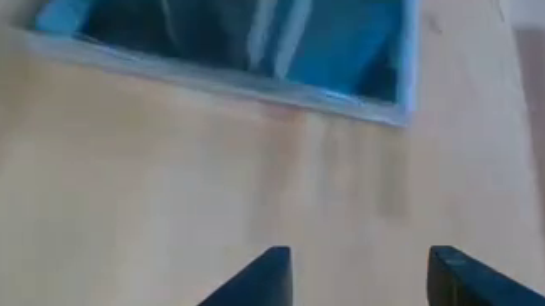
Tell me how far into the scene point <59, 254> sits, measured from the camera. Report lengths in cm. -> 16.0 cm
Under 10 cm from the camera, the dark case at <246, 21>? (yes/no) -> no
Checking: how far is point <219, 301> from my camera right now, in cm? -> 7.9 cm
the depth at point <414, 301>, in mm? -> 158 mm
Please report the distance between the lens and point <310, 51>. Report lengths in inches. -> 8.5 in
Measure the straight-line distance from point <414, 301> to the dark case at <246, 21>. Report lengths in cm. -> 12.8 cm
